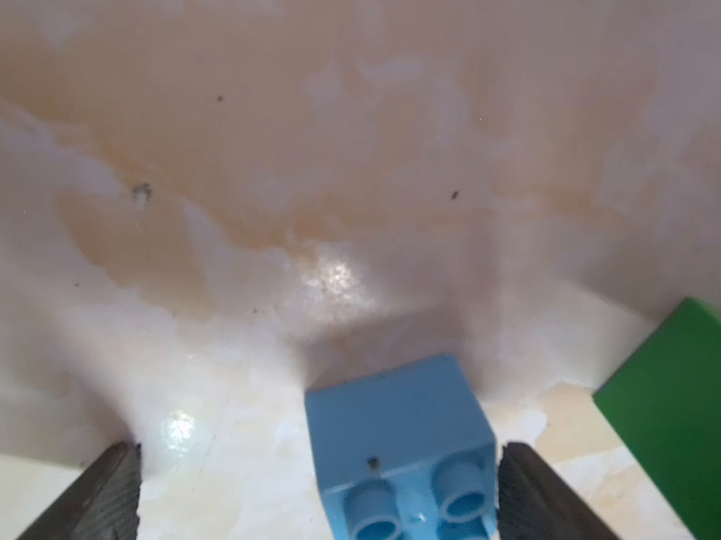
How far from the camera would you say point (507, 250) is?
0.088 metres
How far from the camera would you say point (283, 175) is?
0.068 metres
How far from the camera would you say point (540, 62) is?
0.069 metres
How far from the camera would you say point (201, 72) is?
0.057 metres
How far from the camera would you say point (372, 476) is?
0.083 metres
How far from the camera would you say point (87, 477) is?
0.087 metres
